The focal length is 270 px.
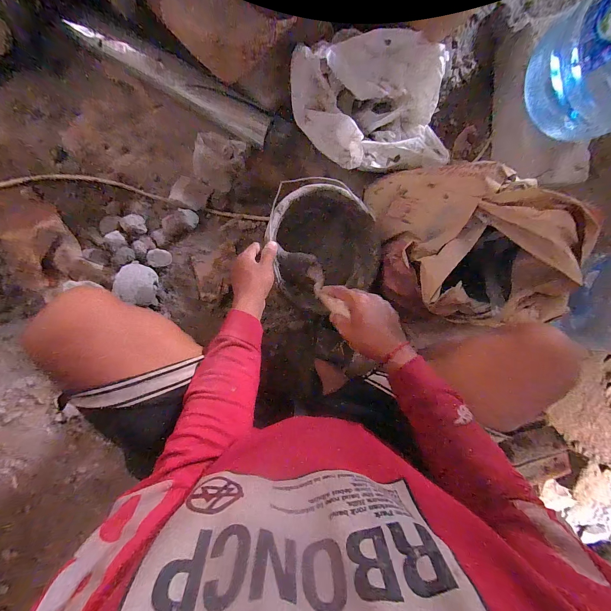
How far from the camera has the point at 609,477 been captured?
35.38 inches

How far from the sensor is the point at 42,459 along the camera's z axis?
0.628 meters

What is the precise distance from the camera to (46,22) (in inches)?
18.48

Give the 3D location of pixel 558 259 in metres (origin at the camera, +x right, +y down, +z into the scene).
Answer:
(0.429, -0.077, 0.461)

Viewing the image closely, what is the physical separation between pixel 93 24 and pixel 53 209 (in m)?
0.346

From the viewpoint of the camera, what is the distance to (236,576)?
0.586 ft

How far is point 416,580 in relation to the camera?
0.171m

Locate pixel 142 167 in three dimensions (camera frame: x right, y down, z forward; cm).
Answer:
(-36.4, -30.7, 60.8)

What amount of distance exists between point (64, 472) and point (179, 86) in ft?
2.909

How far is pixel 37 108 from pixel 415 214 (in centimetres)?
76.8

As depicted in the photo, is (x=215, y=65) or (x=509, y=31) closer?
(x=215, y=65)

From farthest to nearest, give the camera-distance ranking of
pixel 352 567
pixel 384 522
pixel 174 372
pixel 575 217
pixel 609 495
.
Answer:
1. pixel 609 495
2. pixel 575 217
3. pixel 174 372
4. pixel 384 522
5. pixel 352 567

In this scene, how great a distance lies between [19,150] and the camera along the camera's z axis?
21.93 inches

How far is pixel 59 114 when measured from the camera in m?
0.543

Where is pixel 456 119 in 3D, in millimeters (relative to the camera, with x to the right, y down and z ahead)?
(385, -473, 692)

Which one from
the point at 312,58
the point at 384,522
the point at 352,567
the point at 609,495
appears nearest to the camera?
the point at 352,567

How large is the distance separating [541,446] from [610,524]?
24.28 inches

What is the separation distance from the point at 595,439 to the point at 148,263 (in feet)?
4.727

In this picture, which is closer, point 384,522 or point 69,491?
point 384,522

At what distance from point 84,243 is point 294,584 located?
68.3 centimetres

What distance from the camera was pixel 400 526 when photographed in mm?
203

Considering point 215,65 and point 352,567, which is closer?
point 352,567

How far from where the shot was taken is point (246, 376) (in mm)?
379
